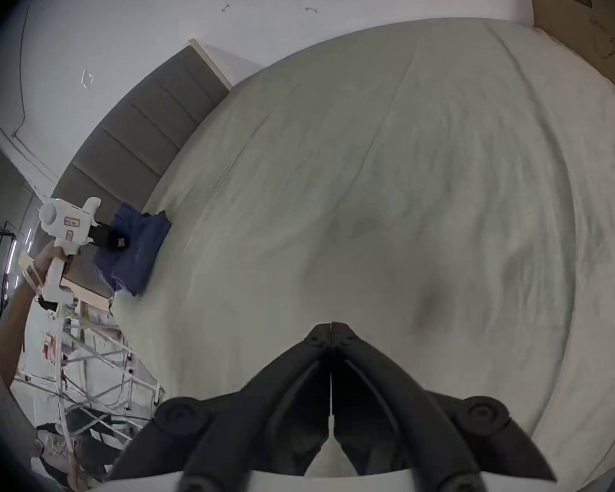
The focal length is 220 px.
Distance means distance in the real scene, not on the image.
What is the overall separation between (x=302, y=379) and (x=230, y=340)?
0.560 feet

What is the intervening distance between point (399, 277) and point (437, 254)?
0.113 ft

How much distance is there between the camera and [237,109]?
0.566m

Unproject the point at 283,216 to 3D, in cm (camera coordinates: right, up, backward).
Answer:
(-2.7, 3.2, -23.9)

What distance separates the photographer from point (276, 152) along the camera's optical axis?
1.015 feet

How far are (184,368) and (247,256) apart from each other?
172mm

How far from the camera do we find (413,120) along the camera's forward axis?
0.210m

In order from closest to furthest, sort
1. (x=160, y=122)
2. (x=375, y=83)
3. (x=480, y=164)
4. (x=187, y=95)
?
(x=480, y=164) < (x=375, y=83) < (x=160, y=122) < (x=187, y=95)

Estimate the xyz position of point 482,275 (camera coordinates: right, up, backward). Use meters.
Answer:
(0.123, -0.023, -0.119)

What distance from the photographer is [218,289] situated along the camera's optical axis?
24.4 centimetres

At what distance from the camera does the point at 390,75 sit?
0.281 meters

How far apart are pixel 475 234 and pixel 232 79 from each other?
1.295m

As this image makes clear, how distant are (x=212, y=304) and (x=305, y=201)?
0.530ft

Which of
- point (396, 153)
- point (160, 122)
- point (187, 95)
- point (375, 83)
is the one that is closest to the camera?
point (396, 153)

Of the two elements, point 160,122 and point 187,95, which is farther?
point 187,95

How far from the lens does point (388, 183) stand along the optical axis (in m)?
0.191

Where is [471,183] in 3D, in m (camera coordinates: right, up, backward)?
(0.143, 0.054, -0.148)

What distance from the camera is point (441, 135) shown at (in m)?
0.183

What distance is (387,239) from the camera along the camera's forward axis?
0.555 ft

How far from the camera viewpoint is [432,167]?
0.174 meters

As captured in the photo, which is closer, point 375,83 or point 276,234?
point 276,234

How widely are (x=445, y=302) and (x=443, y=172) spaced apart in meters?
0.119

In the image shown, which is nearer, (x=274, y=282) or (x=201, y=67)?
(x=274, y=282)
